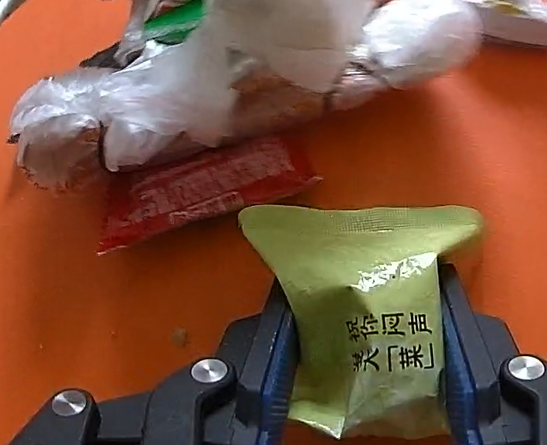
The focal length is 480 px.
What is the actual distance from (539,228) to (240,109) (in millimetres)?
99

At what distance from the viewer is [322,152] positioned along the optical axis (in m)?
0.161

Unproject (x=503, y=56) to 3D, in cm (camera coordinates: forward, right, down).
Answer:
(15.7, 8.6, -6.2)

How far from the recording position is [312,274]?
0.314 ft

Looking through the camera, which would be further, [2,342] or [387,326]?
[2,342]

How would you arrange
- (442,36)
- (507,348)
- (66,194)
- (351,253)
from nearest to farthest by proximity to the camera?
(507,348), (351,253), (442,36), (66,194)

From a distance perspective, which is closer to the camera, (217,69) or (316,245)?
(316,245)

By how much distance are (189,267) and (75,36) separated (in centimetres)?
17.9

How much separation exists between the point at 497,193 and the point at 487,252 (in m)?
0.021

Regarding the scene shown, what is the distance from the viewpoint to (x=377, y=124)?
0.159 m

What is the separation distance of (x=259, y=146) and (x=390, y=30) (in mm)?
57

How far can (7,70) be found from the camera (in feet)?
0.857

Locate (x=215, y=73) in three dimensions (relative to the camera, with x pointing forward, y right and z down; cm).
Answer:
(14.0, -1.9, -4.4)

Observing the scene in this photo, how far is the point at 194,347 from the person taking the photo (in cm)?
14.1

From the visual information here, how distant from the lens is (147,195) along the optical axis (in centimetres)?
16.0

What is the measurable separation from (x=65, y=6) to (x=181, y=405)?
0.296 meters

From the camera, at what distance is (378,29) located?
0.143 m

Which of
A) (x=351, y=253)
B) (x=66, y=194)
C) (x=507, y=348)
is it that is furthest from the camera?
(x=66, y=194)

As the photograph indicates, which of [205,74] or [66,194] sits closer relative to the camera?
[205,74]

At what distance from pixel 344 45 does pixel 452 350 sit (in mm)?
95

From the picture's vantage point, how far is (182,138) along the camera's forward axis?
15.1cm

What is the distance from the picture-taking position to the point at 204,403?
7.6 centimetres

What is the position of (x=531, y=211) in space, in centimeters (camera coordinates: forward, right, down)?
(12.8, 7.7, -0.2)
